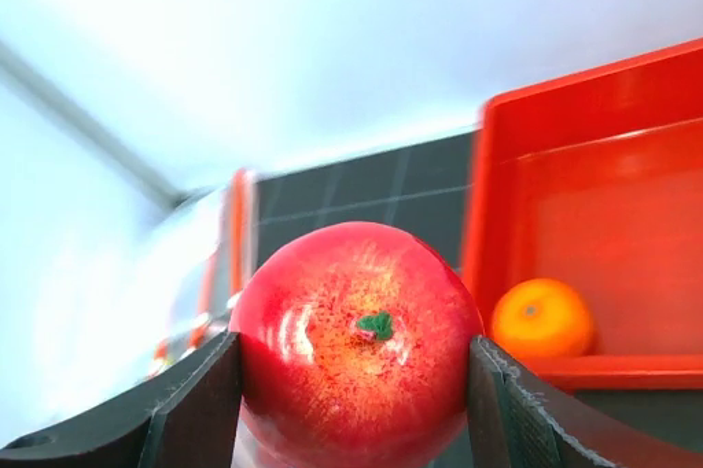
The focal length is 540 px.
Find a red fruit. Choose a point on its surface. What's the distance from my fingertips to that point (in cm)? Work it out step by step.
Where the fingertips would meet: pixel (354, 352), depth ≈ 14.9 cm
Red fruit: pixel (354, 321), depth ≈ 13.4 cm
Ahead = object depth − fingertip depth = 13.4 − 14.9 = -1.5 cm
Right of the fingertips ≈ 0.0 cm
Down from the fingertips ≈ -0.9 cm
Distance = √(ahead² + right² + down²) = √((-1.5)² + 0.0² + (-0.9)²) = 1.7 cm
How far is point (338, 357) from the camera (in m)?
0.130
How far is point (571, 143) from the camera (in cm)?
53.5
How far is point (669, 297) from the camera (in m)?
0.420
